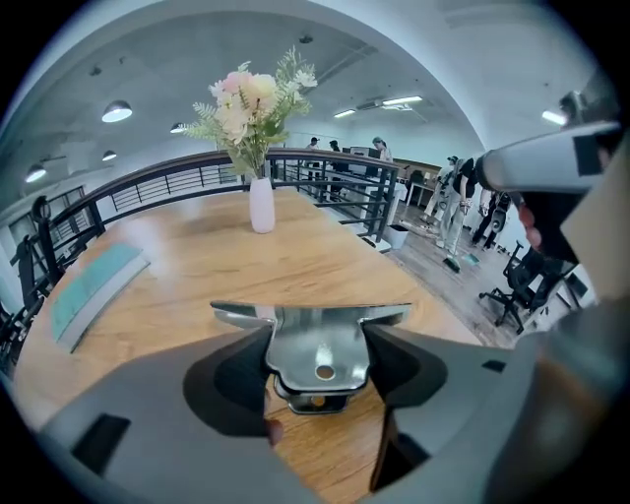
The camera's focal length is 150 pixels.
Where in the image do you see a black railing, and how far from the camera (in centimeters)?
[325, 182], 107.6 cm
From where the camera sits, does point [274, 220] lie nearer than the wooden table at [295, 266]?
No
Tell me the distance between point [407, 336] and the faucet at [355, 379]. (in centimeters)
No faucet in this image
